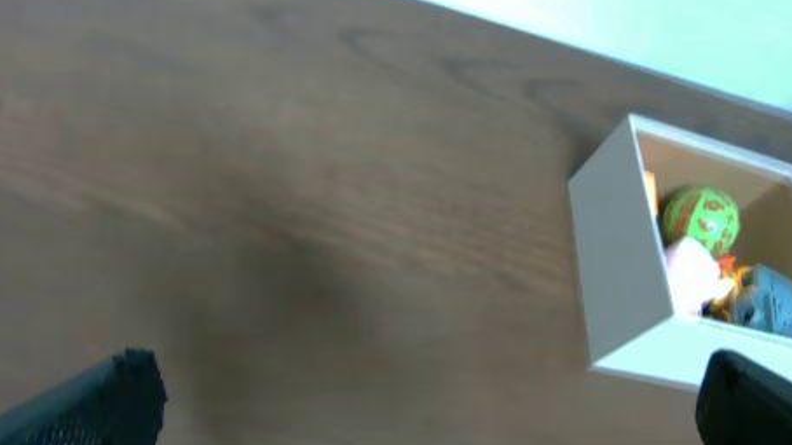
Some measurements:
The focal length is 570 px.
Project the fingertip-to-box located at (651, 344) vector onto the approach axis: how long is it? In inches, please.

approx. 9.4 inches

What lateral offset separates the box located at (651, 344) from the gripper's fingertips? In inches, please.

right 6.5 inches

